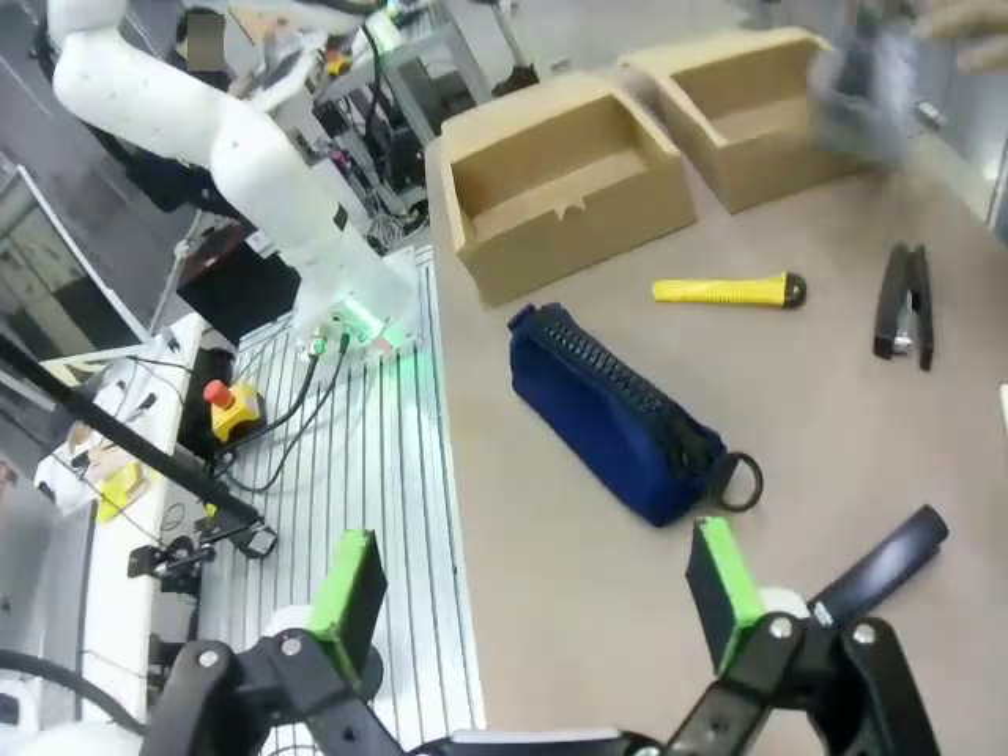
Estimate how far from the lens the box near (561, 177) is. Report lengths in cm. Digits only.

68.8

Could you work out the distance between the navy pouch near (641, 444) and the box near (561, 177)? Report lengths in cm. Digits only.

44.9

Estimate how far from the lens the navy pouch near (641, 444) is. Report lengths in cm. Digits only.

35.9

I'd like the real length of the navy pouch near (641, 444), please. Report lengths in cm. Digits only.

21.9

